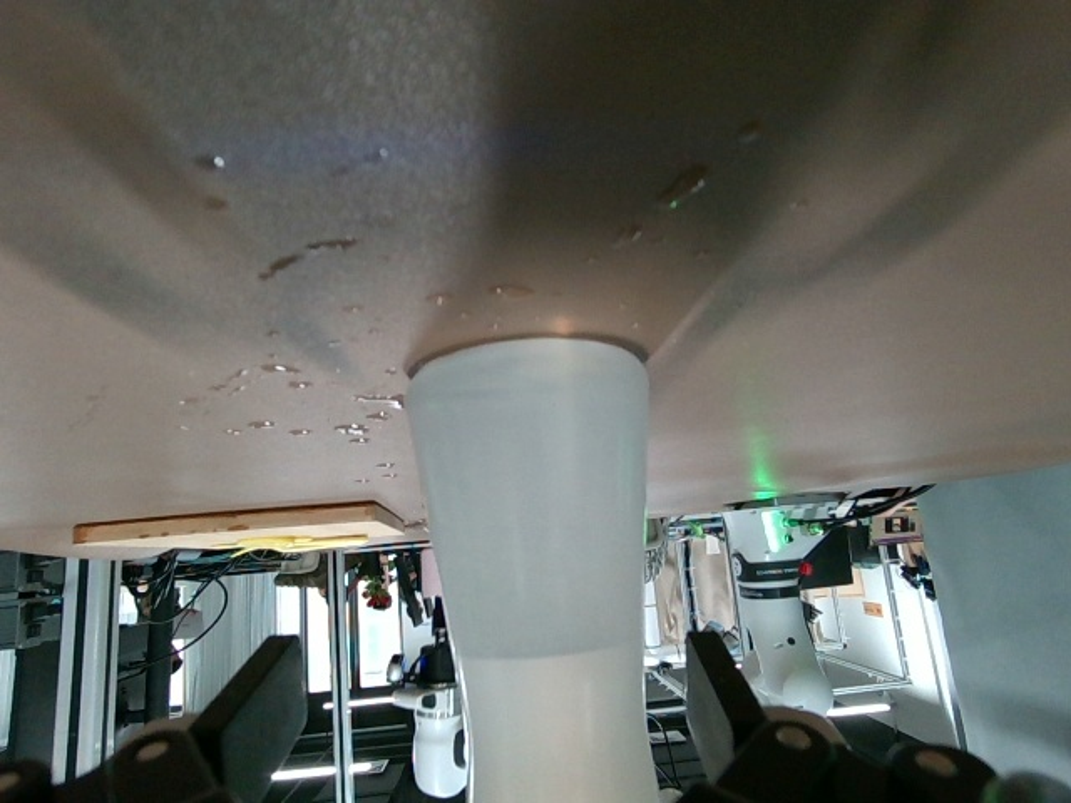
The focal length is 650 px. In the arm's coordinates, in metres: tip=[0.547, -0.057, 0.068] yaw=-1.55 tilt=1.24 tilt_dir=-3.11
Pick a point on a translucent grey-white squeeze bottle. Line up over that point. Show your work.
Translucent grey-white squeeze bottle: at (536, 569)
Where the gripper would land: (481, 361)
Error right in the picture ~ 0.012 m
Error up in the picture ~ 0.014 m, ignoring height (the point only appears below the landing spot because of the viewpoint)
Picture right, in the arm's axes = (cos(yaw), sin(yaw)) = (cos(-1.55), sin(-1.55)) = (0.021, -1.000)
Picture up, in the arm's axes = (-sin(yaw), cos(yaw)) = (1.000, 0.021)
Move = error right * picture right + error up * picture up = 0.012 * (0.021, -1.000) + 0.014 * (1.000, 0.021) = (0.014, -0.012) m
New position = tip + move = (0.547, -0.057) + (0.014, -0.012) = (0.561, -0.069) m
Length of the move = sqrt(0.014**2 + (-0.012)**2) = 0.018 m
Lined up to begin with (within 0.02 m)? 0.018 < 0.02, so yes
